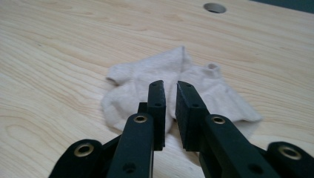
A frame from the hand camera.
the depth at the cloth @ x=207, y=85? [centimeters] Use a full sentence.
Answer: The distance between the lens and the cloth @ x=207, y=85 is 17.4 centimeters.
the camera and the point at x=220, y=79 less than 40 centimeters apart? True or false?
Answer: True.
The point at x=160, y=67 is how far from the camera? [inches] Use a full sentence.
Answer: Measured from the camera, the point at x=160, y=67 is 7.4 inches away.
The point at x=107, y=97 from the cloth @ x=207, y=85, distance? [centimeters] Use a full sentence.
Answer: The straight-line distance between the point at x=107, y=97 and the cloth @ x=207, y=85 is 11.0 centimeters.
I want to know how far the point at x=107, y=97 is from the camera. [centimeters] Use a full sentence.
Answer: The distance from the camera to the point at x=107, y=97 is 17.8 centimeters.
